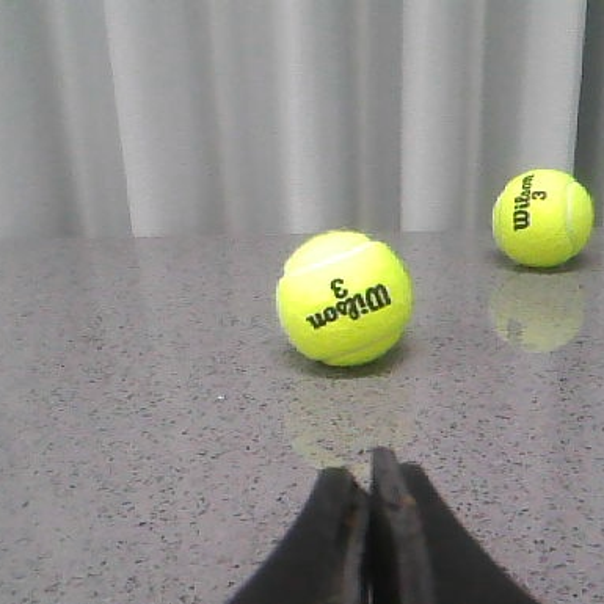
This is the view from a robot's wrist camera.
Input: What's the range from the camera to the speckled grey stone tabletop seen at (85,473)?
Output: 28.9 centimeters
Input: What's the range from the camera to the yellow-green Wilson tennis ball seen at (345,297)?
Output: 33.8 centimeters
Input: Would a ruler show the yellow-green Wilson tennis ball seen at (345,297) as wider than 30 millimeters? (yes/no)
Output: yes
